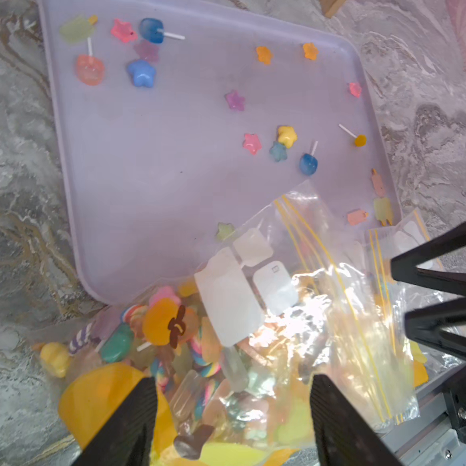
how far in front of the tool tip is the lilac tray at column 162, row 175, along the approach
17.5cm along the approach axis.
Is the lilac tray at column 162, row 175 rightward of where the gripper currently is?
no
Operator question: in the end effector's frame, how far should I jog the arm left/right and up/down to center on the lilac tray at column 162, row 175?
It's 6.5cm to the left and 2.4cm up in the gripper's frame.
